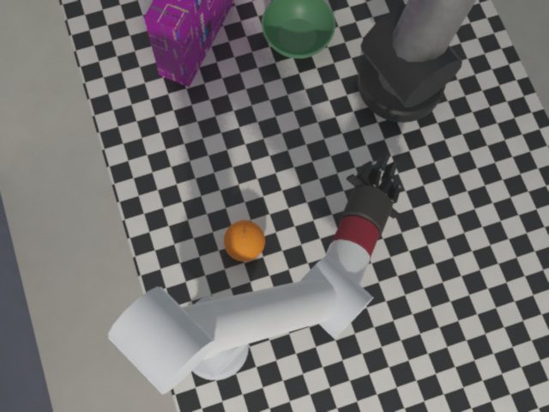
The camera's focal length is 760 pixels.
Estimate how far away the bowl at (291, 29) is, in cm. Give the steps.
Real span ≈ 11.5 cm
Edge pixels: (262, 29), (334, 29)
Apparent span = 334 - 262 = 72 px
Distance = focal length × real span / apparent span = 760 × 11.5 / 72 = 121.4 cm
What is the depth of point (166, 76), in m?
1.216
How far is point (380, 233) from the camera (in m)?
1.020
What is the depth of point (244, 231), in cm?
108.9
